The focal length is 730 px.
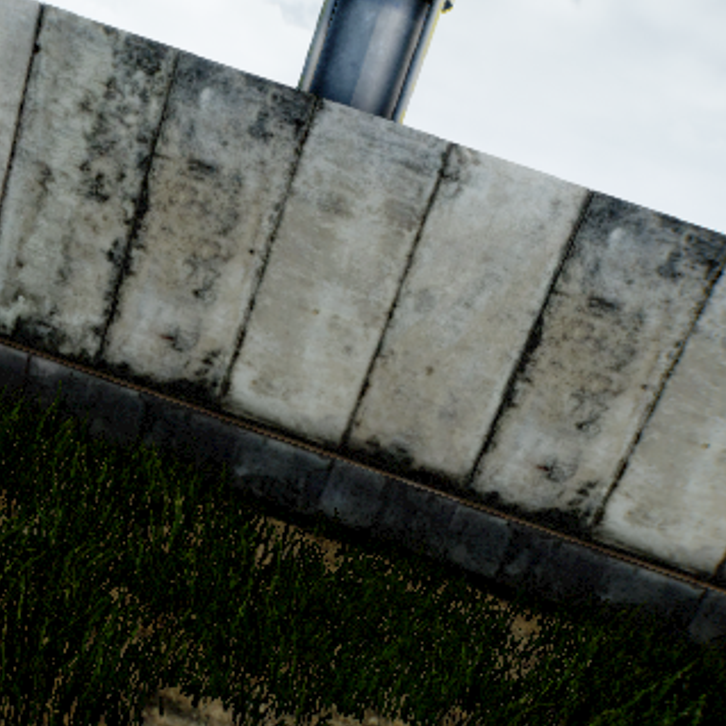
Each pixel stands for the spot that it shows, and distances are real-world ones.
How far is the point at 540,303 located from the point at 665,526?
2.43 m

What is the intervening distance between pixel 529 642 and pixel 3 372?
17.4ft

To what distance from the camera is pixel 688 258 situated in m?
6.50

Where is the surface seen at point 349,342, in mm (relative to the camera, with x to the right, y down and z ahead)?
(-147, -187, 6658)

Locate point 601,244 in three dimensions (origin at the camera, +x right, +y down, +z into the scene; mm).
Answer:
(2003, -1007, 6470)

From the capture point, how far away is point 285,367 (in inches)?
264

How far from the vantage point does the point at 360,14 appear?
22621 mm

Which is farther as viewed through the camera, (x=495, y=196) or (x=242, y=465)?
(x=242, y=465)

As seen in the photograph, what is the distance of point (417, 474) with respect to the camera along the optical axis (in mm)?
6943

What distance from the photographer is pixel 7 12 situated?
6009mm

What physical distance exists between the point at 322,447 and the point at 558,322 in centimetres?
241

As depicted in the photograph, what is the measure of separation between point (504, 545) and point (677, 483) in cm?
164

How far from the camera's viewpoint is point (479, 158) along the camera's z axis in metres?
6.30

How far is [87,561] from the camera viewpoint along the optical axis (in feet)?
15.3

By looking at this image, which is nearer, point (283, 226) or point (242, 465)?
point (283, 226)

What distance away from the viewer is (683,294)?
657 cm

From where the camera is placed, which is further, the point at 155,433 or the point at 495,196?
the point at 155,433

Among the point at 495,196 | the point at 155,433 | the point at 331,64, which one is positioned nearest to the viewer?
the point at 495,196

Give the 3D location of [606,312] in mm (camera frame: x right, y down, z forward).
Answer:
(2086, -434, 6602)

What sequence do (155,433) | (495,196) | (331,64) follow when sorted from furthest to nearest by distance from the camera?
(331,64), (155,433), (495,196)

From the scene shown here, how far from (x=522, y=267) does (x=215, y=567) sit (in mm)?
3613

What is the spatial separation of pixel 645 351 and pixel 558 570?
220 centimetres

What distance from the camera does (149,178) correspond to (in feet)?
20.8
